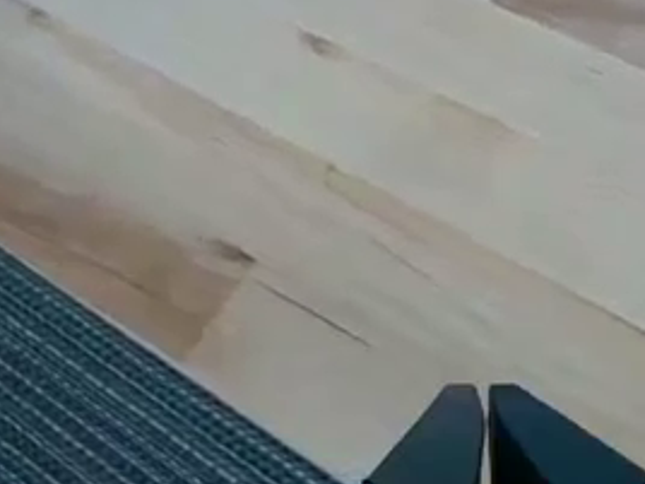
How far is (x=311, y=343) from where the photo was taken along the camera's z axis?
0.284 m

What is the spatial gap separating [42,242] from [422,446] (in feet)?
0.895

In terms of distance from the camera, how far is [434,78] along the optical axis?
31.5cm

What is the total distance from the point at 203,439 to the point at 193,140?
0.121 m

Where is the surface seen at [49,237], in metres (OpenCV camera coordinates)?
(-0.106, -0.001, 0.326)

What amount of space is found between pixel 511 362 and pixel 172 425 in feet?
0.400

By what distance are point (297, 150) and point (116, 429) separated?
12.4 cm

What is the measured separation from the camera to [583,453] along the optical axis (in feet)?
0.255

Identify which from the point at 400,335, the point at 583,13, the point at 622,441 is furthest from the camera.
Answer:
the point at 583,13

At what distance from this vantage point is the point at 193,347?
29.4cm

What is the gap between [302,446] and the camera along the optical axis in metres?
0.270

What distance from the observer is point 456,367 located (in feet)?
0.880

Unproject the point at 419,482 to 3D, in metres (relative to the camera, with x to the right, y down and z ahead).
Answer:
(0.009, 0.023, 0.073)

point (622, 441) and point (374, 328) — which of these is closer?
point (622, 441)

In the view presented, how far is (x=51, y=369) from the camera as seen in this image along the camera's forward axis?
0.303m

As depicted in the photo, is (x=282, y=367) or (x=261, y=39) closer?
(x=282, y=367)

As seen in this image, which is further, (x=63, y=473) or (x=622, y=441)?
(x=63, y=473)

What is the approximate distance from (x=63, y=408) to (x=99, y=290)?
4.6 cm

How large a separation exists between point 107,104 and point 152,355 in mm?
113

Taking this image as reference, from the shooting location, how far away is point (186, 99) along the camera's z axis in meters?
0.338

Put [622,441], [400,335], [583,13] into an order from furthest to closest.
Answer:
1. [583,13]
2. [400,335]
3. [622,441]

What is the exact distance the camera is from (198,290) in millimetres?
302

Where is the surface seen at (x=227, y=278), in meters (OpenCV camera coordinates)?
(-0.034, 0.014, 0.302)
